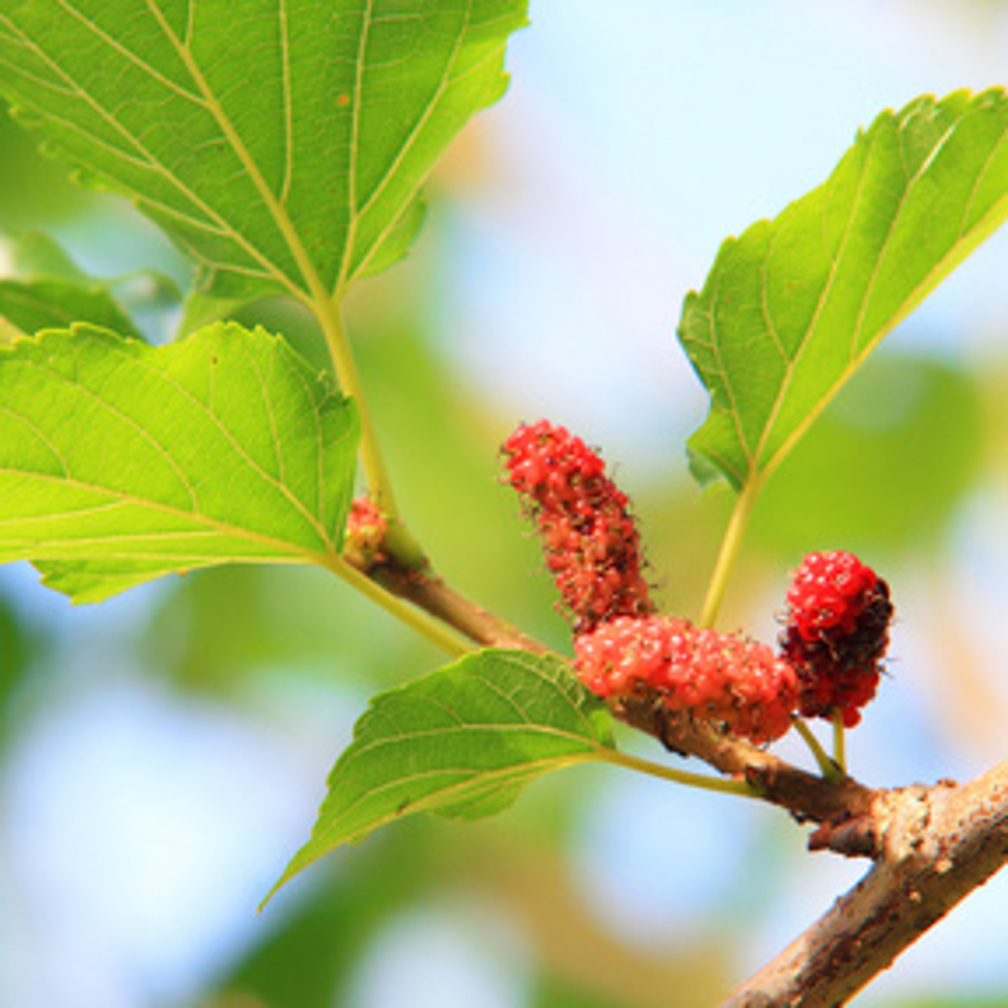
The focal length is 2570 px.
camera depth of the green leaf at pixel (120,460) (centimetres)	24
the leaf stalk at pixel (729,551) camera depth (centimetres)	26
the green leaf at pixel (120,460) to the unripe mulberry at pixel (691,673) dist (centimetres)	6
